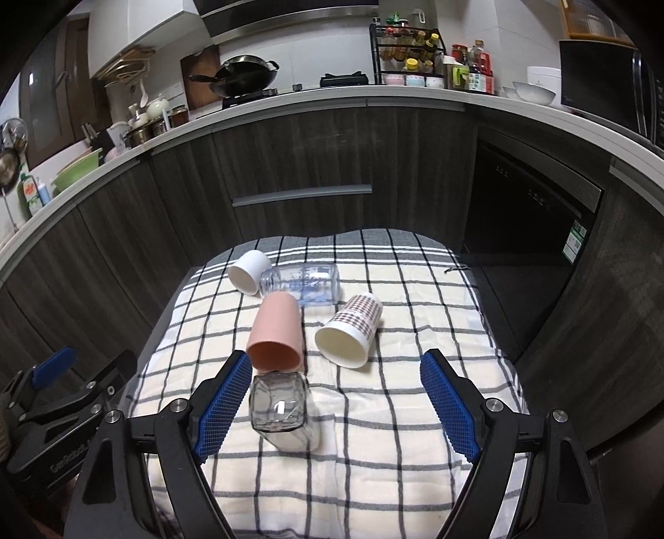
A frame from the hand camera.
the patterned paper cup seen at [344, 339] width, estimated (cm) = 5.9
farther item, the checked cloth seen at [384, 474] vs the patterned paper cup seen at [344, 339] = patterned paper cup
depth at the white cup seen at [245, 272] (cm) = 42.5
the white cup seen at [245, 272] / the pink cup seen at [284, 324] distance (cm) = 15.5
